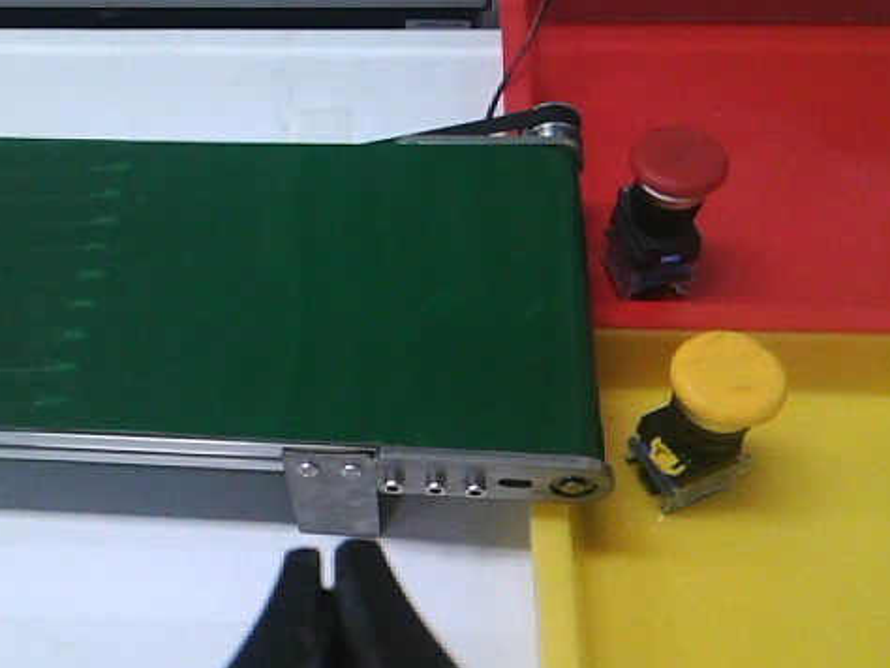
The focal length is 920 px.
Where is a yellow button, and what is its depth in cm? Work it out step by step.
Position in the image: (729, 381)
Opposite edges: (682, 403), (774, 356)
Size in pixels = √((774 - 682)² + (403 - 356)²) = 103 px
Actual size ≈ 3.6 cm
Depth = focal length · actual size / size in pixels = 920 · 3.6 / 103 = 32.2 cm
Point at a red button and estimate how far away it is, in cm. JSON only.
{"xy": [678, 162], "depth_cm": 37.4}
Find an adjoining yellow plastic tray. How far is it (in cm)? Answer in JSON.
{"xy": [736, 640], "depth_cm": 34.3}
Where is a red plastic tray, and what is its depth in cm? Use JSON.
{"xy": [795, 57], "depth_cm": 51.7}
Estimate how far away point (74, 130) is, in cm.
52.0
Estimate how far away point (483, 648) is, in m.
0.350
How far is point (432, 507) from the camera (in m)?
0.383
